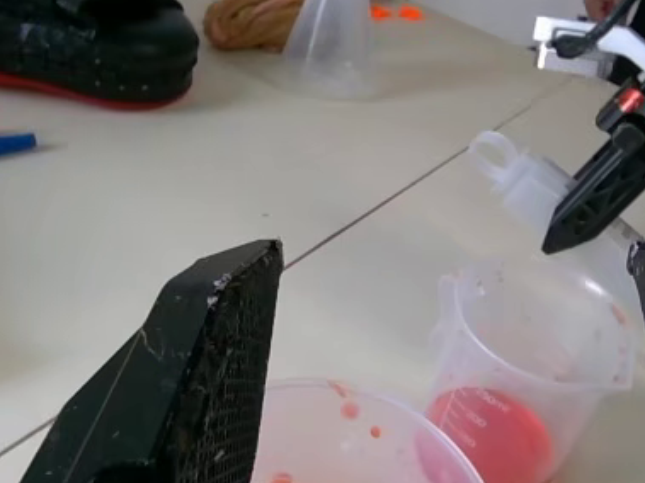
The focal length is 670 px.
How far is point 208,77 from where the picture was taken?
0.577 metres

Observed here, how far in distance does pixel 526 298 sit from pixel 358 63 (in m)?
0.359

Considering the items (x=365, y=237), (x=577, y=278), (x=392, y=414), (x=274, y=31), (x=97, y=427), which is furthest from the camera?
(x=274, y=31)

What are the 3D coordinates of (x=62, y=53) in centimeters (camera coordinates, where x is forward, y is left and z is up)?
(47.7, 17.9, 13.1)

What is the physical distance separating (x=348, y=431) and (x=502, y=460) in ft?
0.326

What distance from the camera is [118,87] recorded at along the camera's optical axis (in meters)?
0.492

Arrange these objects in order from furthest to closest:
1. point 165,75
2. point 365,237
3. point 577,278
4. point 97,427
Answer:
point 165,75 > point 365,237 > point 577,278 > point 97,427

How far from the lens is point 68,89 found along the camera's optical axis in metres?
0.494

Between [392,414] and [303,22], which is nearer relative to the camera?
[392,414]

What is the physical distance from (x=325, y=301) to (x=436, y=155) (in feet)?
0.686

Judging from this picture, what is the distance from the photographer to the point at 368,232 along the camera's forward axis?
0.430 meters

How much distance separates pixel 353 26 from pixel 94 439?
55.0 centimetres

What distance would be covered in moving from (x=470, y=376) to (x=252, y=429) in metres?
0.187

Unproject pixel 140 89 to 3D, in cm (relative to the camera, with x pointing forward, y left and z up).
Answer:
(49.9, 13.2, 11.1)

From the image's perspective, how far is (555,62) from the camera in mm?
331

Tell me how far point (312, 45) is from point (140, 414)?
539mm

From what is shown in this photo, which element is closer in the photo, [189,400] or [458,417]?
[189,400]

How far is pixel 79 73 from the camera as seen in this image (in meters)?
0.484

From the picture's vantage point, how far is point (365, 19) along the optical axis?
0.576 meters

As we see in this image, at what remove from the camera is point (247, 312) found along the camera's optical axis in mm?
87

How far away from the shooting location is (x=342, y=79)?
58.4cm

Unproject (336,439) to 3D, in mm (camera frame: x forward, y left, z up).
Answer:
(207, -5, -60)

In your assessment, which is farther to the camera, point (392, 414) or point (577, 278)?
point (577, 278)
